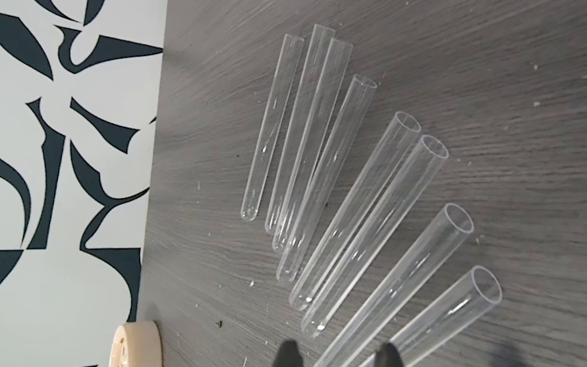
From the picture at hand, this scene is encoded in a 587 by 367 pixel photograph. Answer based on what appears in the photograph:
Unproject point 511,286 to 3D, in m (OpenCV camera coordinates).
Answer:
(0.089, 0.038, 0.175)

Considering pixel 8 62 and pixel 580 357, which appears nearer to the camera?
pixel 580 357

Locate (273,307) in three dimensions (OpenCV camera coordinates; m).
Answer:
(-0.012, 0.082, 0.350)

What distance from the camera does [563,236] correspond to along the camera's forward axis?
156 mm

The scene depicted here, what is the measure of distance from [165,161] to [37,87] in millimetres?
222

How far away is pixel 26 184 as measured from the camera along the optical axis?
70.7 centimetres

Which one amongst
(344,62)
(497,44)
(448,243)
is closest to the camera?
(497,44)

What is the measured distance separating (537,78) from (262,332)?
0.891 ft

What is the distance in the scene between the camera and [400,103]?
238 mm

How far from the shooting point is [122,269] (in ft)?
2.536

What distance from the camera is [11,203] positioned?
27.53 inches

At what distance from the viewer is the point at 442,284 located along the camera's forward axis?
0.207m

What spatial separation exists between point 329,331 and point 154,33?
0.651m

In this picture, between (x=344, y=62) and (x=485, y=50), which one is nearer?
(x=485, y=50)

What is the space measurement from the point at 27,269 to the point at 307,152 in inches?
22.29

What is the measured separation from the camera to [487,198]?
0.186 metres

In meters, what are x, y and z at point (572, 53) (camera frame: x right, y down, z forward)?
(0.107, -0.046, 0.152)

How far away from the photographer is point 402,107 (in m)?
0.236

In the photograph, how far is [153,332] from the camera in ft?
2.056

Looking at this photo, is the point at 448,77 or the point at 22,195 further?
the point at 22,195

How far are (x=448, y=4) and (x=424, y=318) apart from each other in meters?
0.145

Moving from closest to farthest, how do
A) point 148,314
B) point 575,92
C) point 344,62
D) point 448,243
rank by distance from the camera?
point 575,92
point 448,243
point 344,62
point 148,314

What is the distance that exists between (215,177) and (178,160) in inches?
6.24
